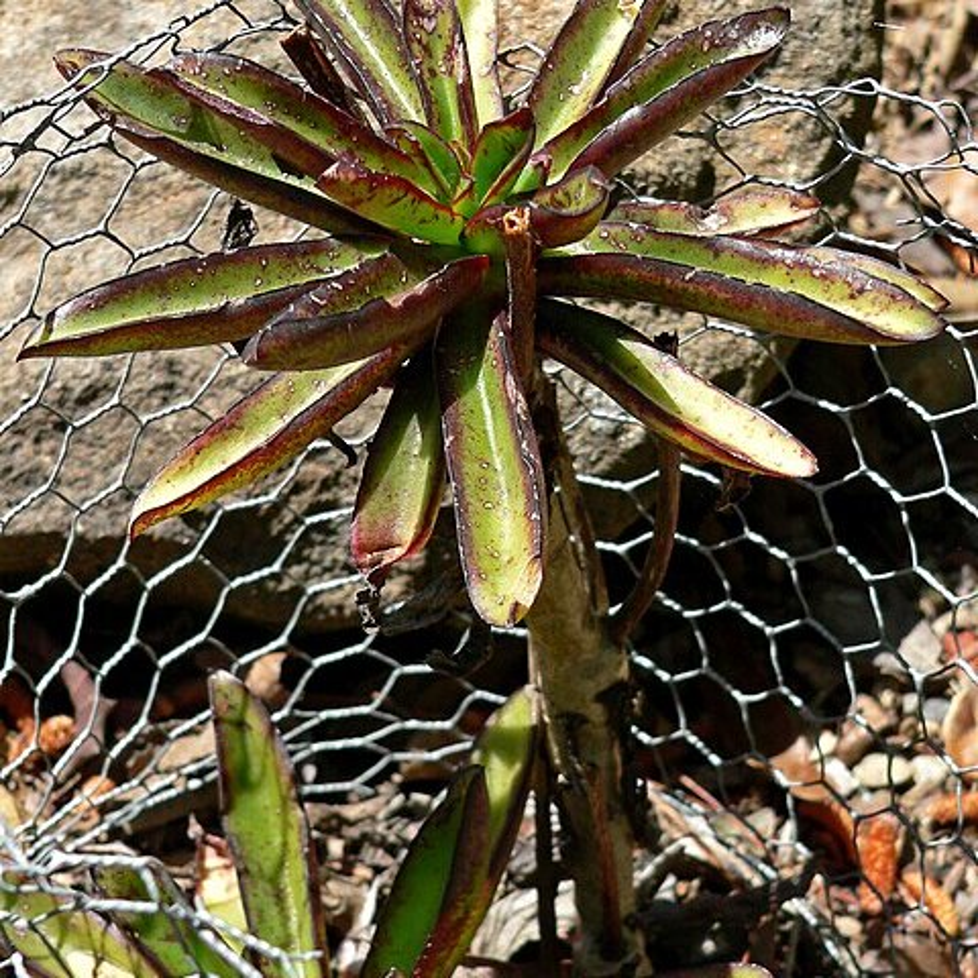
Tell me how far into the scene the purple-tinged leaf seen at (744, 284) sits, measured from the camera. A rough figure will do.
Close to 0.84 metres.

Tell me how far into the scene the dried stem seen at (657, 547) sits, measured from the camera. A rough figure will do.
Close to 0.94 metres.

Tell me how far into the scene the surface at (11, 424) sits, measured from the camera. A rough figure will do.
Close to 1.11 metres.

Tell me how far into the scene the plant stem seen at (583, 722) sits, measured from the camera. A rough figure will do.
Close to 0.98 metres.

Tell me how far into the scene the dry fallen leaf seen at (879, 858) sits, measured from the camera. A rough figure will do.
Close to 1.14 metres.

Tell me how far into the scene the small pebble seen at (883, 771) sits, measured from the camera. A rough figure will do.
Close to 1.17 metres.

